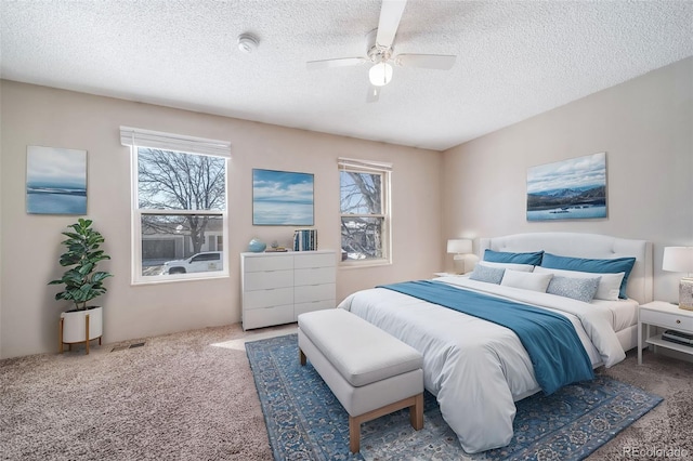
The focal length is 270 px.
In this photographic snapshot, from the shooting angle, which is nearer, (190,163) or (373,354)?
(373,354)

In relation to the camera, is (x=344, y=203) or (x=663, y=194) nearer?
(x=663, y=194)

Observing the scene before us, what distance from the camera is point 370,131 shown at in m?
4.05

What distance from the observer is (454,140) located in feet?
14.6

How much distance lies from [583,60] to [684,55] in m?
0.82

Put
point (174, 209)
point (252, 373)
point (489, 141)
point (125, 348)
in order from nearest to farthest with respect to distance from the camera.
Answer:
point (252, 373) → point (125, 348) → point (174, 209) → point (489, 141)

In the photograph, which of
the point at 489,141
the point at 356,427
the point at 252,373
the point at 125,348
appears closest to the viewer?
the point at 356,427

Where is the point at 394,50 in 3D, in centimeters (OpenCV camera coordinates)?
(39, -147, 223)

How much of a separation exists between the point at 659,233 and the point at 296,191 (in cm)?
390

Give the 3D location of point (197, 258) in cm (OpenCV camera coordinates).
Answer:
(-188, 35, 345)

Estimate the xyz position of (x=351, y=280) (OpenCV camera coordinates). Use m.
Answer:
(0.08, 0.79, 4.30)

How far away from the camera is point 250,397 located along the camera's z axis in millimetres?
1974

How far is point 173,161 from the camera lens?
11.0 ft

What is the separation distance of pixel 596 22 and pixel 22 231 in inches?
202

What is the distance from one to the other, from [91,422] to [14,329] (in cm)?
180

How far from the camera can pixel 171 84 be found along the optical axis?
8.95 ft

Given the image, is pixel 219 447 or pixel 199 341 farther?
pixel 199 341

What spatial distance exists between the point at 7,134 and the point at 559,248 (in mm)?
5791

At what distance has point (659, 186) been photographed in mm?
2533

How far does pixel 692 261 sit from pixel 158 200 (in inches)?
201

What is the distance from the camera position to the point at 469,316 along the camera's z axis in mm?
2014

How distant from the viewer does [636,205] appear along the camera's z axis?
2682 millimetres

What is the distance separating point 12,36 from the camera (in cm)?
203
